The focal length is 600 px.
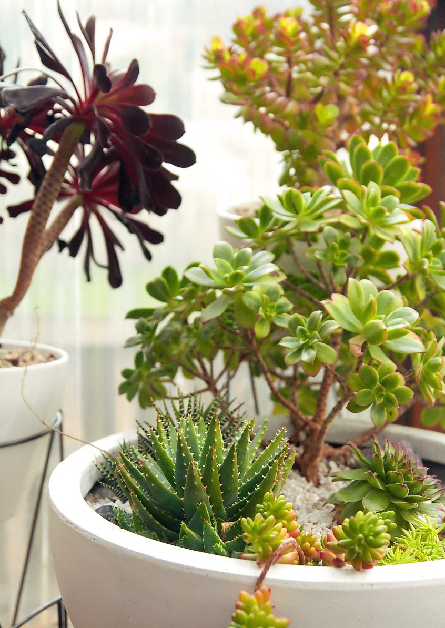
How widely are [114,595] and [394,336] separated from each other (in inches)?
15.2

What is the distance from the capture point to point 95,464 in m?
0.78

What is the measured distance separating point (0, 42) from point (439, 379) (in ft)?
3.82

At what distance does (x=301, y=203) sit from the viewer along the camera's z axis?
0.81 meters

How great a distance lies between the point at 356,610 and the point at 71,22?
53.2 inches

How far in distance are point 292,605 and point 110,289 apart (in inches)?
42.5

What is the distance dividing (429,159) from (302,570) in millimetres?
1240

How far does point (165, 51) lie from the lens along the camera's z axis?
144cm

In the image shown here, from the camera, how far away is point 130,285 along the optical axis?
58.7 inches

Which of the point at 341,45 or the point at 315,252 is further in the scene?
the point at 341,45

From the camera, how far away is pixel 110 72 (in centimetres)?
87

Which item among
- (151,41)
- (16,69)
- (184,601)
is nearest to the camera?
(184,601)

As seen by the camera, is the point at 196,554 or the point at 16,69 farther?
the point at 16,69

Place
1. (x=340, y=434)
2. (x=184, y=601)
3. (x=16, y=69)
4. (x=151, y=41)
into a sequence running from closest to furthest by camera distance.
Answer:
(x=184, y=601) → (x=16, y=69) → (x=340, y=434) → (x=151, y=41)

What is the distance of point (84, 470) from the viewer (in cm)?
77

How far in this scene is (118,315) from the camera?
1.49 m

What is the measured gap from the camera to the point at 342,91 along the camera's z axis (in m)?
1.04

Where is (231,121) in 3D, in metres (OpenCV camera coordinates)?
(0.02, -0.49, 1.53)

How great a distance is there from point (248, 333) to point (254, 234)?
142 millimetres

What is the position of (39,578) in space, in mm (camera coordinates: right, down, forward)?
(-466, 675, 1533)

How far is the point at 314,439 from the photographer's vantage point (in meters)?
0.91

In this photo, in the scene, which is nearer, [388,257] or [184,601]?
[184,601]

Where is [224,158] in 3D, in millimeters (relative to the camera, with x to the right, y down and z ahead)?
(6, -397, 1535)
